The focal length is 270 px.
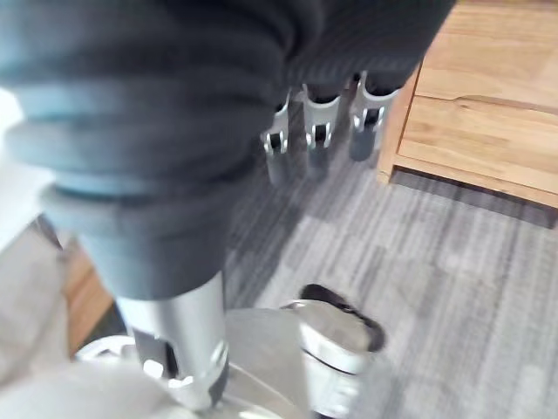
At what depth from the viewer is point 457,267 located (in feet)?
2.30

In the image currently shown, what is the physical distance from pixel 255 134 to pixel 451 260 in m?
0.81

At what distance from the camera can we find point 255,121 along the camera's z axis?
0.209 feet

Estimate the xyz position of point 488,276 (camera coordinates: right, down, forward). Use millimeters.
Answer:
(549, 132, 680)

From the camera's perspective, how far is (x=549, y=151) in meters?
0.61

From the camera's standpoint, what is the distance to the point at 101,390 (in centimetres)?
12.9

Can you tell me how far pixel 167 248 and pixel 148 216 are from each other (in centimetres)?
1.1

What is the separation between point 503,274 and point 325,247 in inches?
16.97

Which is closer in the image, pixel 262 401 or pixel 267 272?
pixel 262 401

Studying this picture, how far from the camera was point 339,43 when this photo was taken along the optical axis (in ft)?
0.21

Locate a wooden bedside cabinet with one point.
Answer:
[489, 105]

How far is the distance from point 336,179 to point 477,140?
0.36 metres

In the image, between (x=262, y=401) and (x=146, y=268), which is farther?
(x=262, y=401)

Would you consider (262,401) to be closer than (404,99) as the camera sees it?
Yes

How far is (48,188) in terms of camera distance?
6.2 centimetres

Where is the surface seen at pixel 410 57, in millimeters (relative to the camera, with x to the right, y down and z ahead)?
(39, -45, 75)

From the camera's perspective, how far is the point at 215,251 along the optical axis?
3.03 inches

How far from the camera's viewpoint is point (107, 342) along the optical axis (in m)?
0.16
